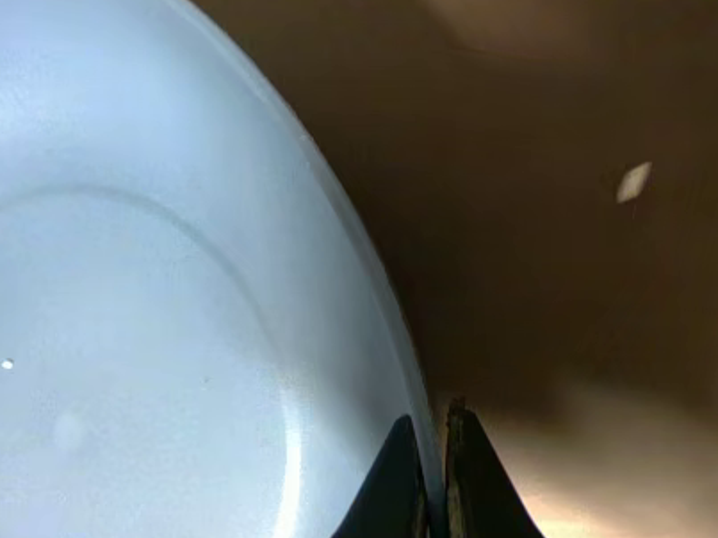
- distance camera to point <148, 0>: 125 mm
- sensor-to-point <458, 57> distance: 114 mm
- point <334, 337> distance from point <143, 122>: 63 mm
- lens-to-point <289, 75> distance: 127 mm
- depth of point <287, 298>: 123 mm
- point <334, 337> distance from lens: 120 mm
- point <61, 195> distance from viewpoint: 143 mm
